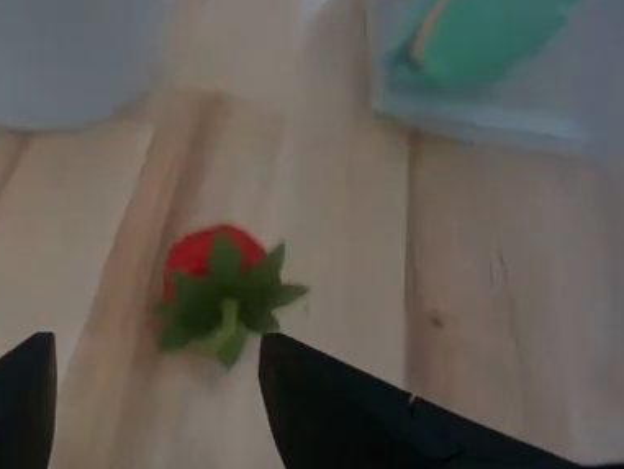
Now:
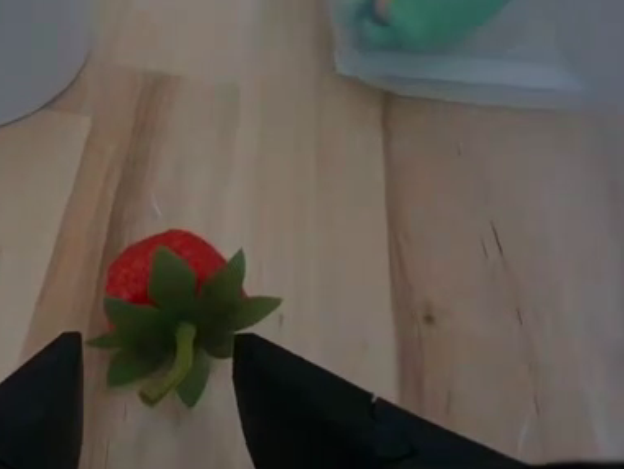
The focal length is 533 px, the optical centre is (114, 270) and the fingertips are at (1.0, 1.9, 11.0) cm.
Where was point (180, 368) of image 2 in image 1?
[225, 333]
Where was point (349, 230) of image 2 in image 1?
[373, 241]
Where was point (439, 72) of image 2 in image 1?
[463, 116]
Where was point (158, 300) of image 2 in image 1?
[211, 278]
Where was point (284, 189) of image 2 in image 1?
[318, 201]
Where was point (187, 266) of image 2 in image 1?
[237, 252]
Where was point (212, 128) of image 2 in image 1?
[258, 145]
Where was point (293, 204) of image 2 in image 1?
[326, 214]
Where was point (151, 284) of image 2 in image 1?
[208, 264]
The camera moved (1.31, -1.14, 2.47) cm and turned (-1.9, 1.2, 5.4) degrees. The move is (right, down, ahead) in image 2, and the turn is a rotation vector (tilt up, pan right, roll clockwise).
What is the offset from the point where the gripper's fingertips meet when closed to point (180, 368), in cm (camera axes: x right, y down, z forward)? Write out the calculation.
Same point in image 1: (225, 333)
Lens distortion: small
Corrected for the turn = (225, 333) rotated by (1.9, -1.2, -5.4) degrees = (218, 305)
Parallax in y = 305 − 368 = -63 px
Pixels from centre = 305 − 270 = 35 px
Depth = (focal length × move down − pixels from centre × move ahead) / parallax = (533 × (-1.14) − 35 × 2.47) / (-63) = (-607.62 − 86.45) / (-63) = -694.07 / (-63) = 11.0 cm
Right of the camera = (x − centre x) × depth / focal length = (180 − 114) × 11.0 / 533 = 1.4 cm
Down from the camera = (y − centre y) × depth / focal length = (368 − 270) × 11.0 / 533 = 2.0 cm
From the fingertips = (right, down, depth) − fingertips = (1.4, 2.0, 11.0) − (1.0, 1.9, 11.0) = (0.4, 0.1, 0.0) cm
Between the fingers? yes
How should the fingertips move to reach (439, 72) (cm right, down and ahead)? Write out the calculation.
Same point in image 1: (463, 116)
Lens distortion: small
Corrected for the turn = (463, 116) rotated by (1.9, -1.2, -5.4) degrees = (434, 67)
Parallax in x = 434 − 439 = -5 px, too small to triangulate
Depth ≈ 18.8 cm
Right of the camera ≈ 11.6 cm
Down from the camera ≈ -7.1 cm
From the fingertips = (right, down, depth) − fingertips = (11.6, -7.1, 18.8) − (1.0, 1.9, 11.0) = (10.6, -9.0, 7.8) cm
Between the fingers? no
